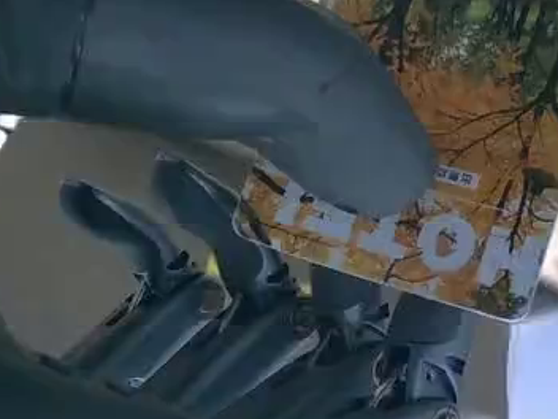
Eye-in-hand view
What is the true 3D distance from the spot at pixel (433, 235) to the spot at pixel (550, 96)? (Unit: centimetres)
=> 3.2
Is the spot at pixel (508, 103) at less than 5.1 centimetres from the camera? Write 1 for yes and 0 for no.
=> 0
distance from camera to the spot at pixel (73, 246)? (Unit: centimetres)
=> 44.2
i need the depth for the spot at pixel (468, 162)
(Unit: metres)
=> 0.119
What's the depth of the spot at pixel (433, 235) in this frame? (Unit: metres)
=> 0.119
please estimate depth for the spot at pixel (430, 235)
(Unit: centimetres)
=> 11.9
